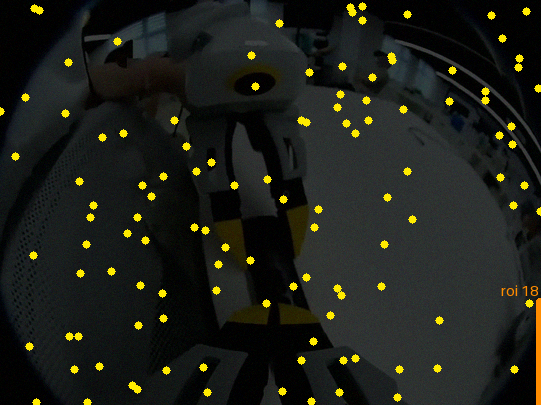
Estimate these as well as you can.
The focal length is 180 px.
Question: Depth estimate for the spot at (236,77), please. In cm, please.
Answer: 6.6 cm or so.

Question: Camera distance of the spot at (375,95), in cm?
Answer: Maybe 145.3 cm.

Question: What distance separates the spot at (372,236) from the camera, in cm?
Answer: I'd say 17.8 cm.

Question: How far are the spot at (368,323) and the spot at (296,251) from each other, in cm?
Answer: Estimated: 9.9 cm.

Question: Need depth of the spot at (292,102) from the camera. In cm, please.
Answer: The depth is 11.1 cm.

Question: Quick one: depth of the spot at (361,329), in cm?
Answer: Its depth is about 12.0 cm.

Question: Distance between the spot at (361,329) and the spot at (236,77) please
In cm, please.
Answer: Close to 20.2 cm.

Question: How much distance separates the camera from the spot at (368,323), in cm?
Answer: 12.3 cm, roughly.

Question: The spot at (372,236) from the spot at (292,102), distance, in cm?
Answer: I'd say 16.0 cm.

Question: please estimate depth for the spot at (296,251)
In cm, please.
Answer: The spot at (296,251) sits about 14.7 cm away.

